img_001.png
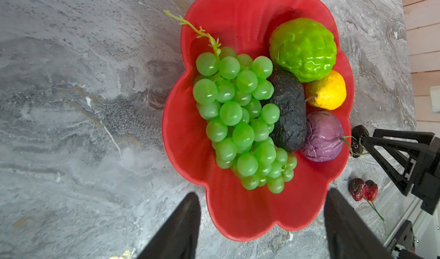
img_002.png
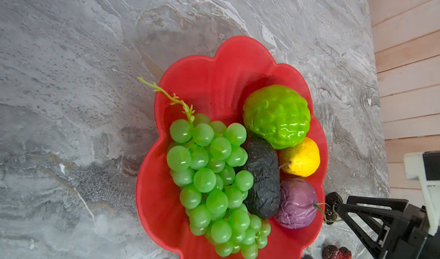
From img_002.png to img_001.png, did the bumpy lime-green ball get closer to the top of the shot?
yes

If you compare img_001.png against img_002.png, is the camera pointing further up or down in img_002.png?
up

